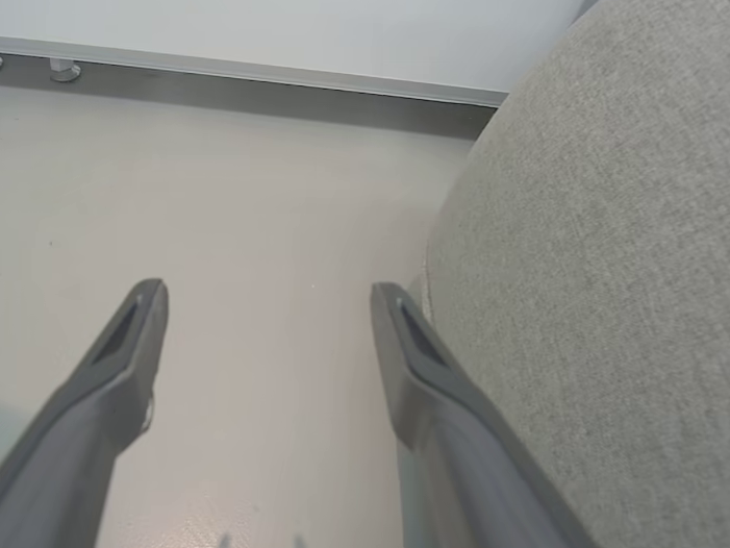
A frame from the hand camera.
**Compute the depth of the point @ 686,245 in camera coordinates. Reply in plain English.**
Measured from the camera, the point @ 686,245 is 17.2cm away.

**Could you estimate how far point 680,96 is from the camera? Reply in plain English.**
In this image, the depth of point 680,96 is roughly 19.3cm.

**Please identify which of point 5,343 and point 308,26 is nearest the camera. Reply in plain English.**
Between point 308,26 and point 5,343, the nearer to the camera turns out to be point 5,343.

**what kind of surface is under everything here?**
it's a smooth, slightly shiny light grey floor.

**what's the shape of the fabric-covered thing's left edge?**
curved and rounded

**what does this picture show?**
two grey gripper fingers over a smooth pale floor, with a big grey fabric-covered piece on the right and a white panel raised on small feet at the top.

